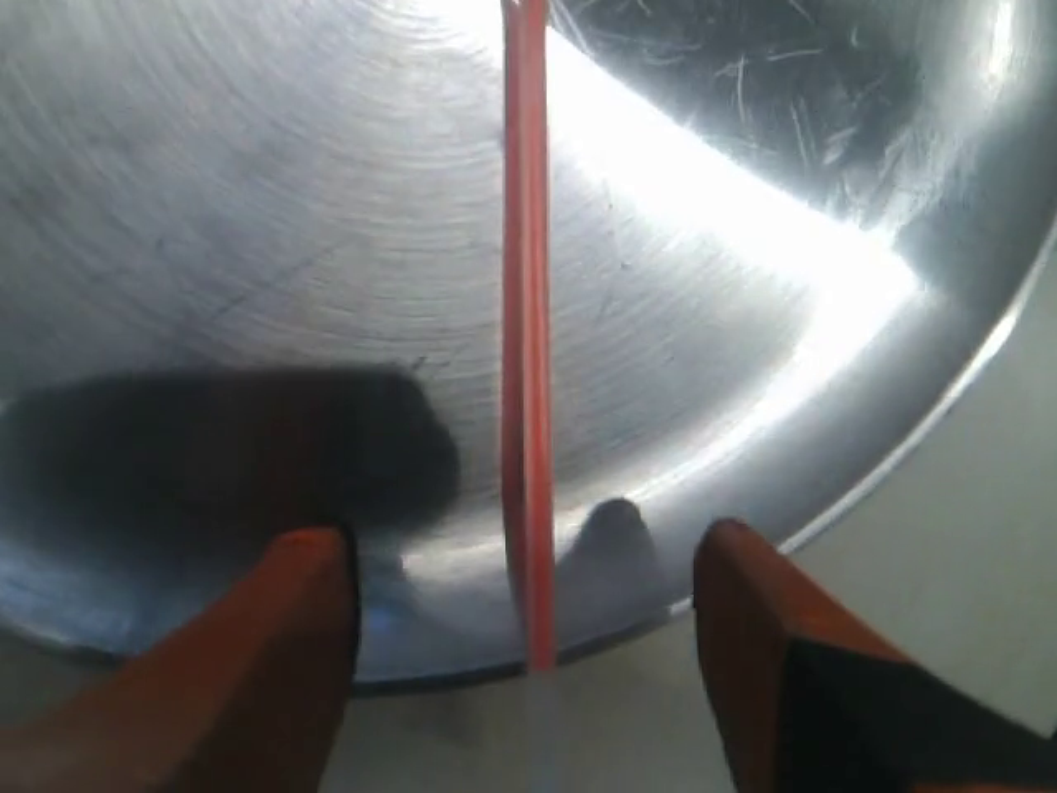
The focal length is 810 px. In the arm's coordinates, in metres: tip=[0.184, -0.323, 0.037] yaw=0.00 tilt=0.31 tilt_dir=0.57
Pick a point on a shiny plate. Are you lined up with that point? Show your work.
Shiny plate: pixel (248, 233)
Spot straight below the gripper: (489, 498)
Error right in the picture ≈ -0.039 m
Error up in the picture ≈ 0.048 m
Picture right, in the arm's axes = (cos(yaw), sin(yaw)) = (cos(0.00), sin(0.00)) = (1.000, 0.000)
Picture up, in the arm's axes = (-sin(yaw), cos(yaw)) = (0.000, 1.000)
Move = error right * picture right + error up * picture up = -0.039 * (1.000, 0.000) + 0.048 * (0.000, 1.000) = (-0.039, 0.048) m
New position = tip + move = (0.184, -0.323) + (-0.039, 0.048) = (0.145, -0.275) m
Distance to move = sqrt((-0.039)^2 + 0.048^2) = 0.062 m
Lined up (within 0.02 m)? 0.062 >= 0.02, so no
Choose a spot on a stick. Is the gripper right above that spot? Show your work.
Stick: pixel (524, 331)
Spot straight below the gripper: (489, 498)
Error right in the picture ≈ 0.007 m
Error up in the picture ≈ 0.031 m
Picture right, in the arm's axes = (cos(yaw), sin(yaw)) = (cos(0.00), sin(0.00)) = (1.000, 0.000)
Picture up, in the arm's axes = (-sin(yaw), cos(yaw)) = (0.000, 1.000)
Move = error right * picture right + error up * picture up = 0.007 * (1.000, 0.000) + 0.031 * (0.000, 1.000) = (0.007, 0.031) m
New position = tip + move = (0.184, -0.323) + (0.007, 0.031) = (0.191, -0.292) m
Distance to move = sqrt(0.007^2 + 0.031^2) = 0.032 m
Lined up (within 0.02 m)? 0.032 >= 0.02, so no
